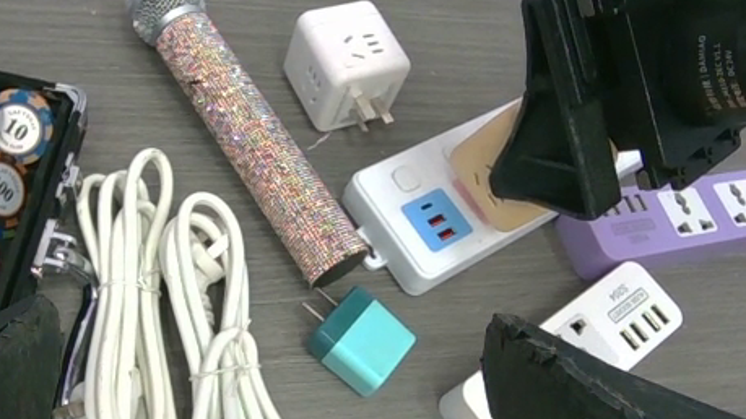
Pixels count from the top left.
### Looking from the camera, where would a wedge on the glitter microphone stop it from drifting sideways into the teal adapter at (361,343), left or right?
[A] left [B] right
B

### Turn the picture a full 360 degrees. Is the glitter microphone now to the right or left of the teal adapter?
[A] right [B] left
B

